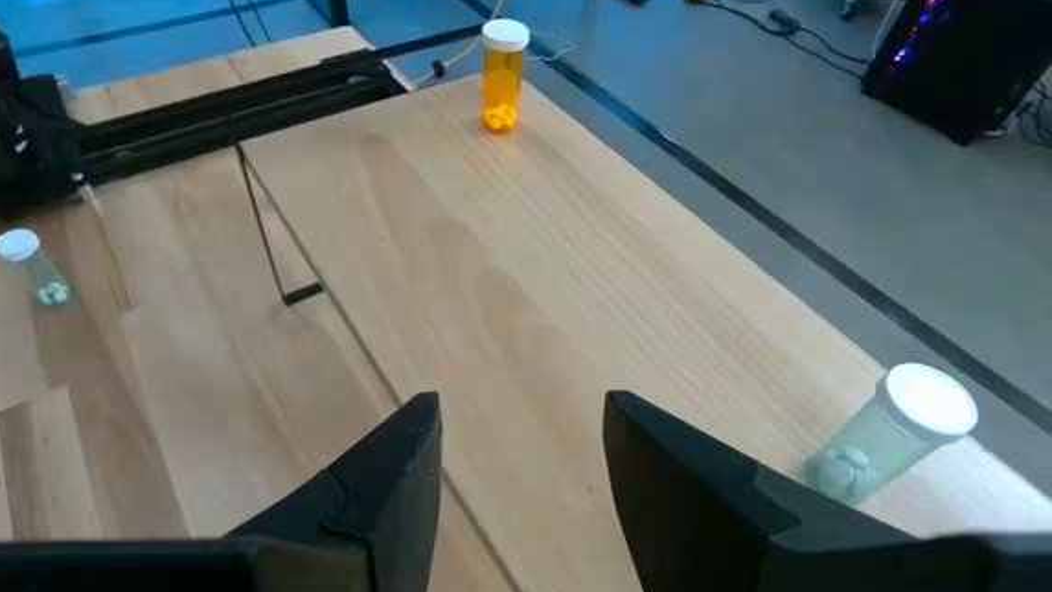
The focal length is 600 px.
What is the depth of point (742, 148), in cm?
207.1
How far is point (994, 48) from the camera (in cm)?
191.5
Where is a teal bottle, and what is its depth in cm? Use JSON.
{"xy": [896, 432], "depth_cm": 19.0}
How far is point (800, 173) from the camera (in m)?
1.99
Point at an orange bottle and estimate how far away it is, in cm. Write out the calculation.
Position in the image: (504, 74)
Opposite edges: (505, 19), (505, 131)
Size in the image = 131 - 19 = 112 px
True size ≈ 6.4 cm
Depth = focal length × true size / size in the image = 600 × 6.4 / 112 = 34.3 cm
